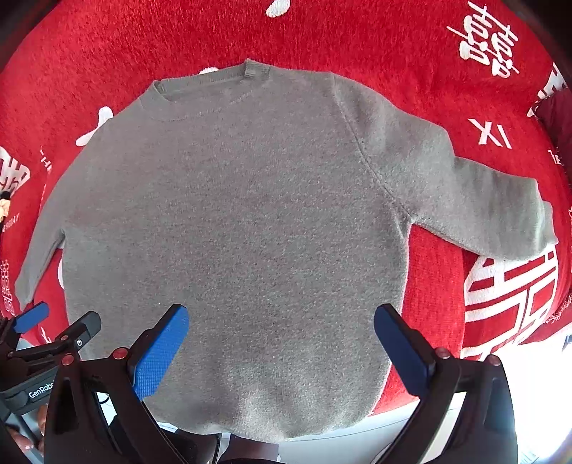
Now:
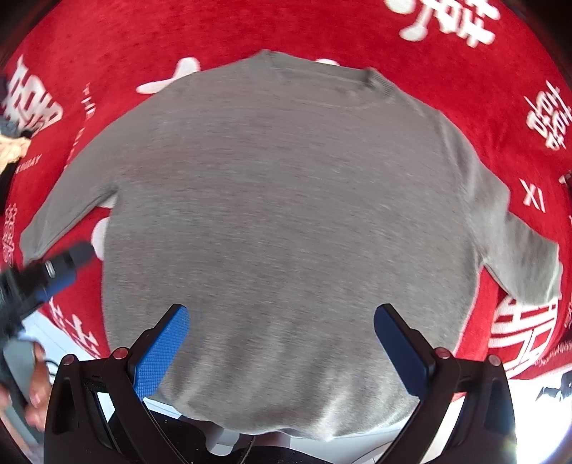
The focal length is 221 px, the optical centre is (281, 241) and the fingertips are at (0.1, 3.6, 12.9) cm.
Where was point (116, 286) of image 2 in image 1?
[76, 311]
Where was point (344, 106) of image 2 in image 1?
[219, 107]
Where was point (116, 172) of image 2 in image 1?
[63, 218]
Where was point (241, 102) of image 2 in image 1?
[136, 136]
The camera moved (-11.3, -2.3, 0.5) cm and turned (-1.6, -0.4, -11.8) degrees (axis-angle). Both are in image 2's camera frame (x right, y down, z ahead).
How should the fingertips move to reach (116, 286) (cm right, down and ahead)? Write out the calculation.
Match in image 1: (76, 311)
Lens distortion: too large to triangulate
Estimated depth ≈ 18.8 cm
Right of the camera ≈ -18.1 cm
Down from the camera ≈ 4.9 cm
From the fingertips = (right, down, depth) − fingertips = (-18.1, 4.9, 18.8) − (0.1, 3.6, 12.9) = (-18.2, 1.3, 5.9) cm
If I closed now, would that point be between the fingertips? no
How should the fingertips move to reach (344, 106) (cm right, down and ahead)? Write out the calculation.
Match in image 1: (219, 107)
Lens distortion: too large to triangulate
Estimated depth ≈ 21.0 cm
Right of the camera ≈ 7.2 cm
Down from the camera ≈ -15.4 cm
From the fingertips = (right, down, depth) − fingertips = (7.2, -15.4, 21.0) − (0.1, 3.6, 12.9) = (7.1, -19.0, 8.1) cm
If I closed now, would that point be between the fingertips? no
